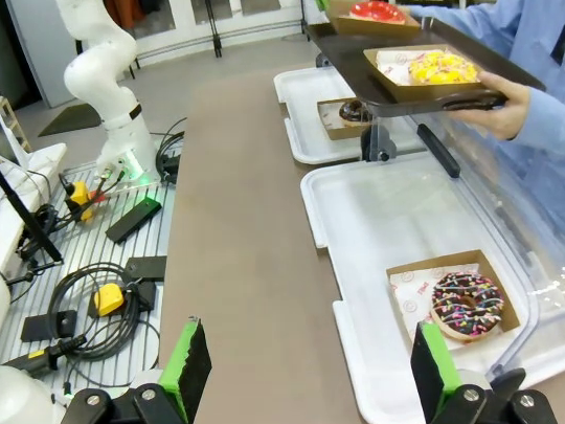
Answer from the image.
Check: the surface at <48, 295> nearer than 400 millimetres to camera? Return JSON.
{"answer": false}
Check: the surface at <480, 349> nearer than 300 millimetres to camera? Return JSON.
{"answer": false}
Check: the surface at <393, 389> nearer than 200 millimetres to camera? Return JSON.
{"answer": false}
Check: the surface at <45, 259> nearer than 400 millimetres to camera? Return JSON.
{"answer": false}
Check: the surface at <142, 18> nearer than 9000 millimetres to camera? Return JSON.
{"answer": true}
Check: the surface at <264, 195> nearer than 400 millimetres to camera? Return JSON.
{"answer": false}
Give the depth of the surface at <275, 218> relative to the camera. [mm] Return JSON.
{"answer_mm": 633}
